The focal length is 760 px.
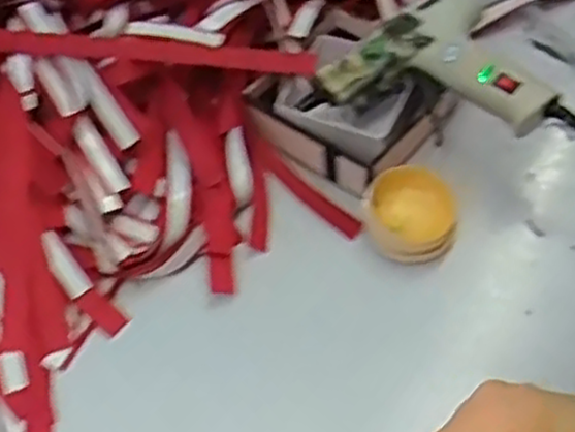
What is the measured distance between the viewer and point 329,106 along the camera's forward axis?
48.7 cm

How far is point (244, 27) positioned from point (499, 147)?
18.7 cm

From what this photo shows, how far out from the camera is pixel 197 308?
44.0 cm

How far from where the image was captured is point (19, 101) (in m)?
0.478

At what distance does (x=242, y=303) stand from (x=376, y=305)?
0.254 ft

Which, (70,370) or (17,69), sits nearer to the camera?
(70,370)

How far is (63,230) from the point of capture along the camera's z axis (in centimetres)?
46.3

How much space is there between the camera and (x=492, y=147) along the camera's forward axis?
0.496m

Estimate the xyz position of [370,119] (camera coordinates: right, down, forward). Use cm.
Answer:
(5.6, -6.3, 50.3)

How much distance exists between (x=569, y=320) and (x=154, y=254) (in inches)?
9.52

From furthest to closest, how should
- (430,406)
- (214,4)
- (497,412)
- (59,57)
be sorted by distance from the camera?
(214,4) > (59,57) > (430,406) > (497,412)

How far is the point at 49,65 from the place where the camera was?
19.69 inches

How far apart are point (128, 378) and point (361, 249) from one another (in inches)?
5.96

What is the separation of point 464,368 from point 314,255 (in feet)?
0.360

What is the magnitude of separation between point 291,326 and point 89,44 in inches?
8.82

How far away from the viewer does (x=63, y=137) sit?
48.0 cm

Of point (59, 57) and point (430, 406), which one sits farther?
point (59, 57)

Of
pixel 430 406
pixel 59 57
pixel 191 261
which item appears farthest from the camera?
pixel 59 57

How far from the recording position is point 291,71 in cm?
48.9

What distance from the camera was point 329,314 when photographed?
0.435 m

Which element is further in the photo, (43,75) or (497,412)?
(43,75)

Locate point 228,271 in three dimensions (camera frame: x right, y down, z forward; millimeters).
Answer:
(-33, 33, 447)

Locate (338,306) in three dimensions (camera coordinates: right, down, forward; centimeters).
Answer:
(3.0, 5.2, 43.7)
